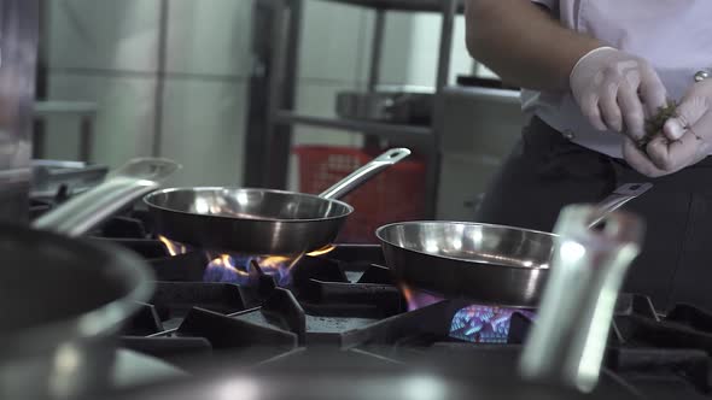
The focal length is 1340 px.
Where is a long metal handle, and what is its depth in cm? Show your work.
Pixel: (581, 299)
Edges: (554, 383), (610, 215)
Size in pixels = √((610 - 554)² + (383 - 215)²) = 177 px
Physical size ≈ 13.9 cm
Depth = focal length × physical size / size in pixels = 1340 × 13.9 / 177 = 105.2 cm
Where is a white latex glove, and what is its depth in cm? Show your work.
Pixel: (617, 90)
Edges: (576, 64), (653, 113)
Size in pixels = √((653 - 576)² + (113 - 64)²) = 91 px
Physical size ≈ 12.5 cm
Depth = focal length × physical size / size in pixels = 1340 × 12.5 / 91 = 184.1 cm
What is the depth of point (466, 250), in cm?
175.6
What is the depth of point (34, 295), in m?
1.174
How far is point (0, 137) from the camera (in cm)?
156.6
